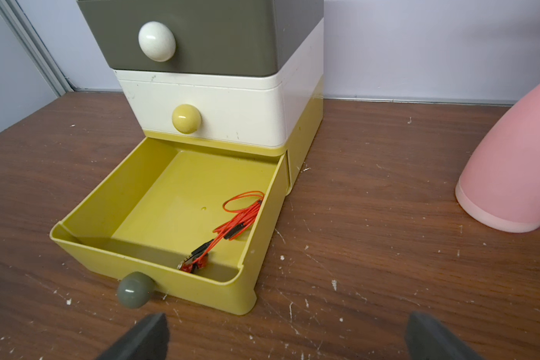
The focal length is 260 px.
Question: Test item: indicate whether the grey knob at (137, 287) is located left or right of the gripper.
A) left
B) right
Answer: A

Question: Aligning with the yellow knob at (185, 114). Lateral correction? Vertical correction?
A) 10 centimetres to the left, 3 centimetres up
B) 10 centimetres to the left, 3 centimetres down
C) 10 centimetres to the right, 3 centimetres up
D) 10 centimetres to the right, 3 centimetres down
Answer: A

Question: Measure how far the drawer at (150, 214) is from the gripper's fingertips.
A) 7 centimetres
B) 29 centimetres
C) 18 centimetres
D) 12 centimetres
Answer: B

Question: In this image, how far are the gripper's fingertips from the pink spray bottle?
A) 26 centimetres
B) 52 centimetres
Answer: A

Question: Teleop check — nudging the hand 6 centimetres forward, would it still be short of the grey knob at (137, 287)?
A) Yes
B) No
Answer: A

Question: how far in front of the tool tip is the yellow knob at (185, 114), along the approach
A) 21 centimetres
B) 37 centimetres
Answer: A

